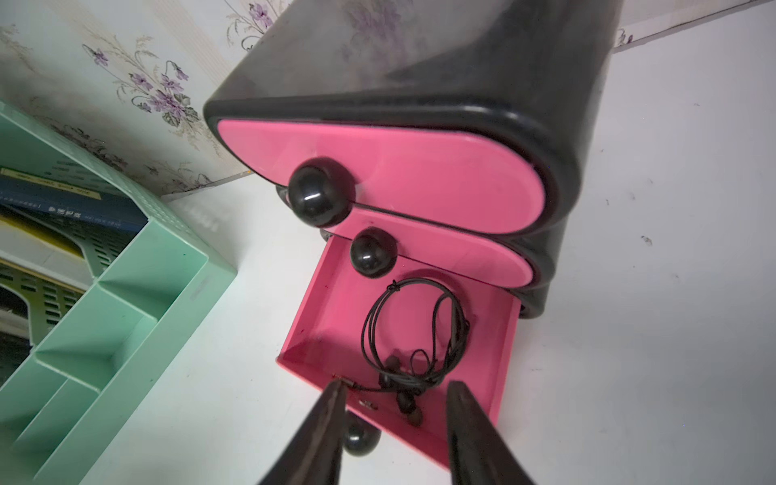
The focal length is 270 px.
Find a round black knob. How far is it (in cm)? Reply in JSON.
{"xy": [373, 246], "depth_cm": 16.6}
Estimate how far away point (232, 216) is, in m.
0.413
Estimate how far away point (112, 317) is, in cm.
31.3
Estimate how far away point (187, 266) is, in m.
0.353
